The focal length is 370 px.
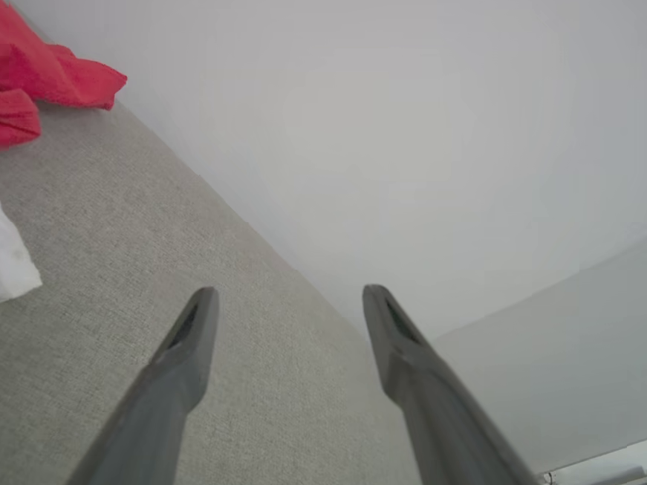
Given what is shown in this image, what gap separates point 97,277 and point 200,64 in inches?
14.96

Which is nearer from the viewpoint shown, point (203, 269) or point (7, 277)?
point (7, 277)

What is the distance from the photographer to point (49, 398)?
15.6 cm

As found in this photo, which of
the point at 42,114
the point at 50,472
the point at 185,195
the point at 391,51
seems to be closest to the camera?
the point at 50,472

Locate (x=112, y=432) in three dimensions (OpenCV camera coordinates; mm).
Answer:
(-38, 34, 61)

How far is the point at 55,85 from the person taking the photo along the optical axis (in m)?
0.23

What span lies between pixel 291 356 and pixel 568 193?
0.58 meters

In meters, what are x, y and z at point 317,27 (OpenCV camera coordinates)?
(-0.008, -0.276, 0.463)

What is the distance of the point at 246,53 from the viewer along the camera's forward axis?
0.48 meters

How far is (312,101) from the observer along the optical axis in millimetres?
524

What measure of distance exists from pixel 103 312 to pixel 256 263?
0.19 meters

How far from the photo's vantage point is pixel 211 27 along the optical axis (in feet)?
1.50

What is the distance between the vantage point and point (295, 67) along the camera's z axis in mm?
495

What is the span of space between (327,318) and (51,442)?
0.33 meters

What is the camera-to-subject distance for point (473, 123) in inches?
21.95

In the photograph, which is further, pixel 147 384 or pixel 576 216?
pixel 576 216

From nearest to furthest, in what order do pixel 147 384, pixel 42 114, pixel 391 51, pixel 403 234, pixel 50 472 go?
pixel 147 384, pixel 50 472, pixel 42 114, pixel 391 51, pixel 403 234

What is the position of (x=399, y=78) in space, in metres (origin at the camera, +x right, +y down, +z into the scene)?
(0.103, -0.226, 0.508)

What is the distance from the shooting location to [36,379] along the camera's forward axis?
15.6cm

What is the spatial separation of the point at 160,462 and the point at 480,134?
0.60 meters

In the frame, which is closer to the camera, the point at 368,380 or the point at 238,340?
the point at 238,340

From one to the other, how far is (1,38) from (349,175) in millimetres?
468

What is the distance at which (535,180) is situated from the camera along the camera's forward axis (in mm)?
631
